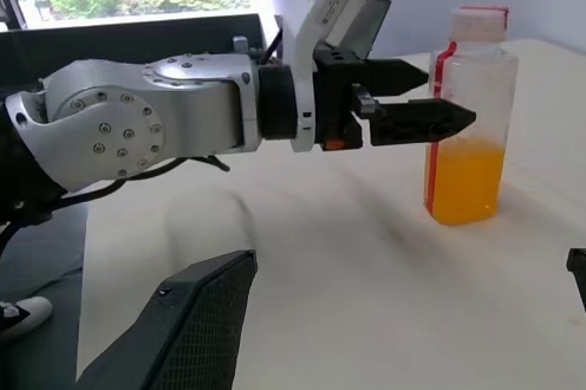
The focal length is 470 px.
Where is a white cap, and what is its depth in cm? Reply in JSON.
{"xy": [479, 23], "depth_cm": 29.4}
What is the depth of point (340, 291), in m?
0.31
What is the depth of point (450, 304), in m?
0.30
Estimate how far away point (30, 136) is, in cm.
24.6
